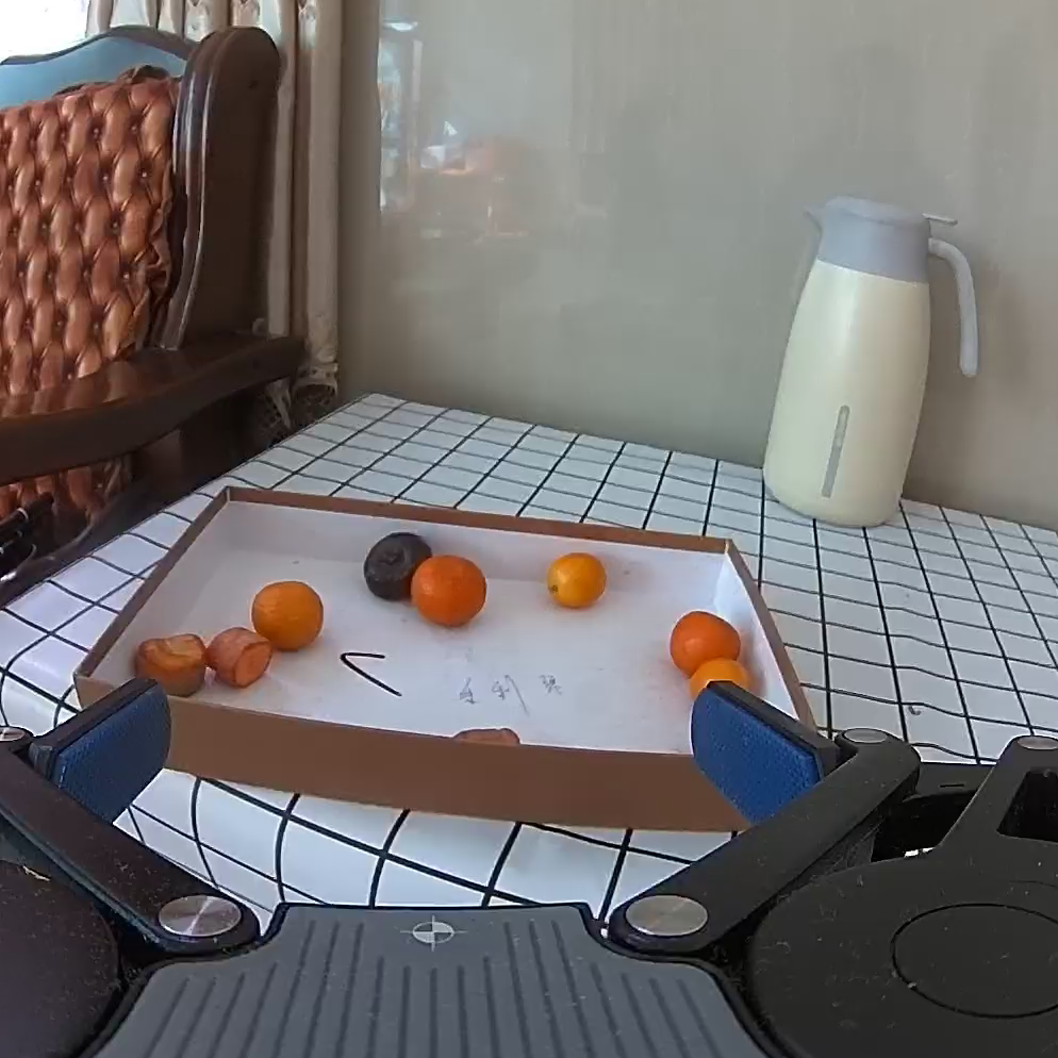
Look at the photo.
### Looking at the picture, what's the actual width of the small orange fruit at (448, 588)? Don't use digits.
forty-two millimetres

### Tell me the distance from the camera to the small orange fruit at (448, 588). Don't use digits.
four hundred forty-six millimetres

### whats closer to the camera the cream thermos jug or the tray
the tray

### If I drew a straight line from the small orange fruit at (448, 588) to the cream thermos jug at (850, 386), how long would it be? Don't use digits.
three hundred eighty-two millimetres

